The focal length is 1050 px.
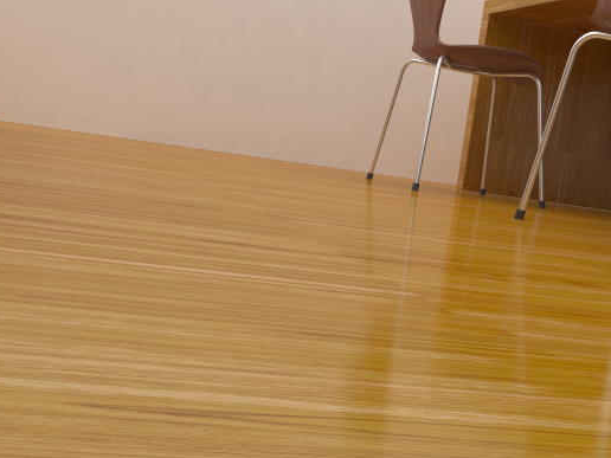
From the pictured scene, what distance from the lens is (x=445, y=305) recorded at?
0.68m

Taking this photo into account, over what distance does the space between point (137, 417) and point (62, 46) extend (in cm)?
333

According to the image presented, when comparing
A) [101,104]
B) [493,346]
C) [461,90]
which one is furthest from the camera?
[461,90]

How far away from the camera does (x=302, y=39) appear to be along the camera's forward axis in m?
3.69

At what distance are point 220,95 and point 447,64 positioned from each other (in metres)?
1.09

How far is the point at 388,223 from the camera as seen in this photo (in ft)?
4.48

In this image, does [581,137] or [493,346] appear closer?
[493,346]

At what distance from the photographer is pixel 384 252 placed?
0.97m

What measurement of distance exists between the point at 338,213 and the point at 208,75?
7.61 feet

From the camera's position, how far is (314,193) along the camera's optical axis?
1.82 meters

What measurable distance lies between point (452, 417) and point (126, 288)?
0.24 meters

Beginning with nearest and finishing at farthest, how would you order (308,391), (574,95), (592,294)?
(308,391) < (592,294) < (574,95)

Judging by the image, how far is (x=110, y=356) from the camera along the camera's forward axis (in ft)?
1.35

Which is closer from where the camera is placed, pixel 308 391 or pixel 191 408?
pixel 191 408

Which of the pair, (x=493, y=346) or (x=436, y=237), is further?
(x=436, y=237)

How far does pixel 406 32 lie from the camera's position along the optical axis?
3778mm

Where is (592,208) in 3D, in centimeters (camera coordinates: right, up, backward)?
(94, 7, -340)

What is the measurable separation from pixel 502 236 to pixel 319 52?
237 cm

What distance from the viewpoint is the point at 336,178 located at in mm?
2753

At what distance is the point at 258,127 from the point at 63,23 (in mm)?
748

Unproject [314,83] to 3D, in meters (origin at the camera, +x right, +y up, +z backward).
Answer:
(0.03, 0.52, -3.72)

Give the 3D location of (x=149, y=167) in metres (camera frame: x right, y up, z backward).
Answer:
(-0.28, 0.11, -1.89)

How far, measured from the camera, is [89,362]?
398 mm
